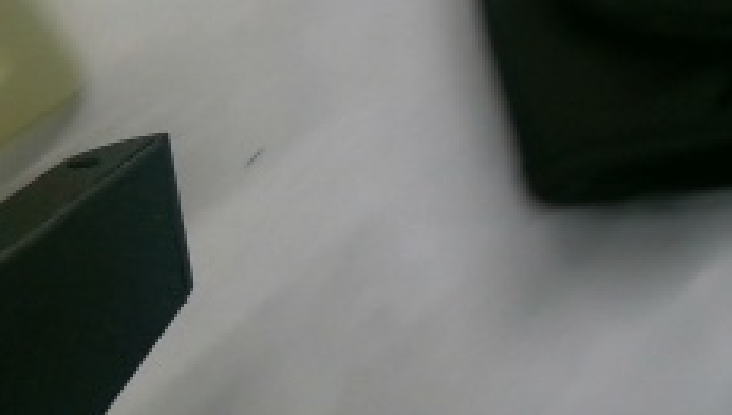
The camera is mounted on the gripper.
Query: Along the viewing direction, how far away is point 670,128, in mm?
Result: 123 millimetres
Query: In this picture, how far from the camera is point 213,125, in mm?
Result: 145 millimetres
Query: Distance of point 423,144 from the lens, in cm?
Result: 14.2 centimetres
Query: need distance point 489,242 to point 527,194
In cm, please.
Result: 1.3 centimetres
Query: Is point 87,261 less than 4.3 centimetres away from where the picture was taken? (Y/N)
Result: N
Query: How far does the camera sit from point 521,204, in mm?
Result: 136 millimetres
